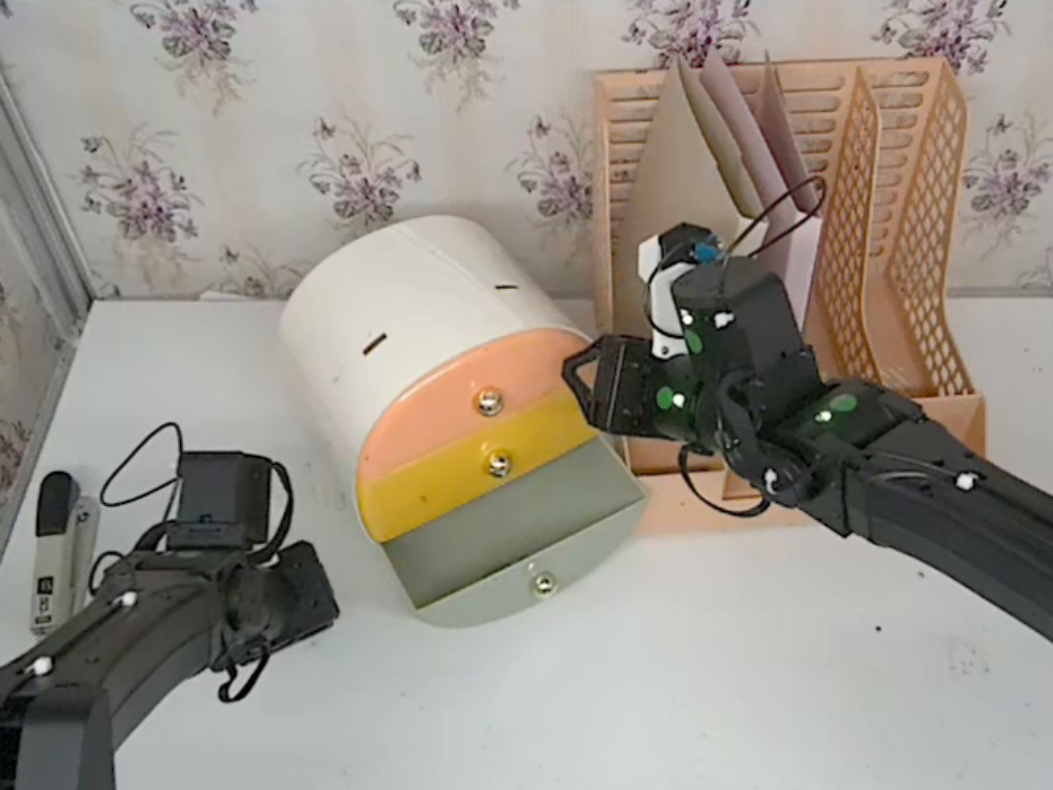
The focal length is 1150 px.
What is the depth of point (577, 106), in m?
1.101
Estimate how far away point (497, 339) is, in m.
0.851
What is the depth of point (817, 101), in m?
1.094
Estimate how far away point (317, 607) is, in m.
0.854
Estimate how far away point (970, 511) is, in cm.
57.2
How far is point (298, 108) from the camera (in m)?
1.107
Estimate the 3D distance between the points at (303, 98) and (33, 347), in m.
0.391
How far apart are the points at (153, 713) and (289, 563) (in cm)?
26.8
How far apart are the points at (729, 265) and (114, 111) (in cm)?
70.9
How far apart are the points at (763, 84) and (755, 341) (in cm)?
50.3
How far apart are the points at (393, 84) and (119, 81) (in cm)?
25.8
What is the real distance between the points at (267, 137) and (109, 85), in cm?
14.8
